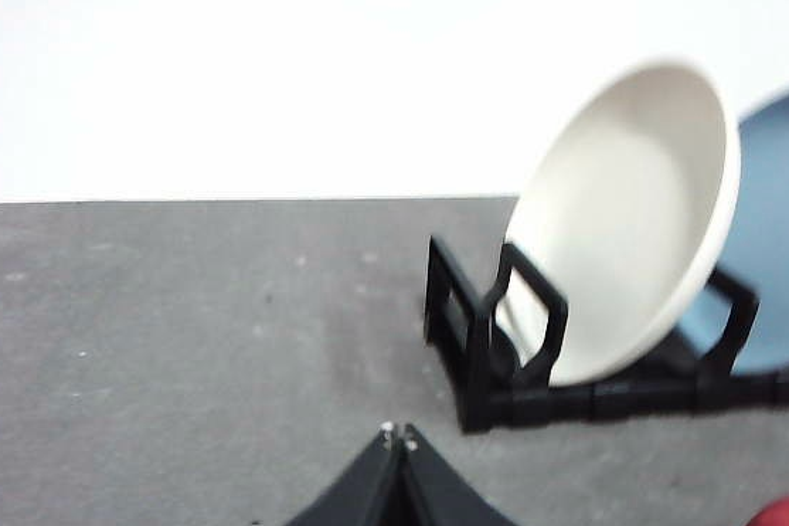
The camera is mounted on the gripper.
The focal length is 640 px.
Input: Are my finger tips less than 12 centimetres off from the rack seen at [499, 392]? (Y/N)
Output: N
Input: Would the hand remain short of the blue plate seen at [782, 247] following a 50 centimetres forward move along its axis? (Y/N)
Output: N
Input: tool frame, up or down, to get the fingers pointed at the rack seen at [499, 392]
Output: down
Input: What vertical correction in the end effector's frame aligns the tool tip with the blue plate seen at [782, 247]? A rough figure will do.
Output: down by 0.04 metres
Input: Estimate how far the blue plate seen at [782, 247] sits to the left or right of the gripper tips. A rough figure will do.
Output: right by 0.26 metres
